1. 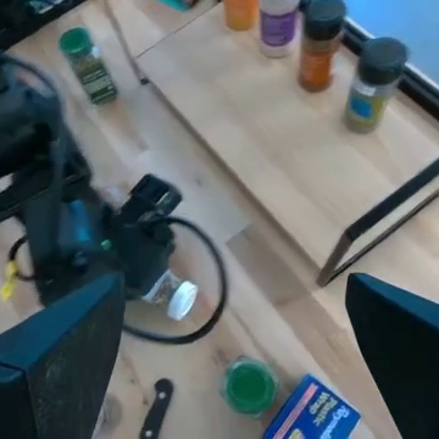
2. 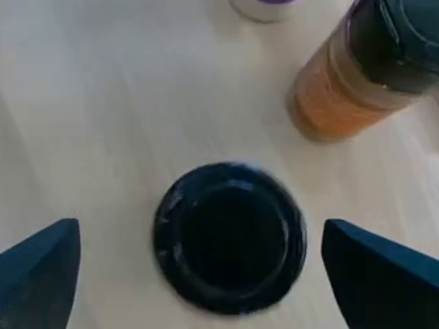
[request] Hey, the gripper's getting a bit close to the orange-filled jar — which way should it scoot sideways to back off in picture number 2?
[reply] Left
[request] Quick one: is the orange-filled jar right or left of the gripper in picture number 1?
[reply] Right
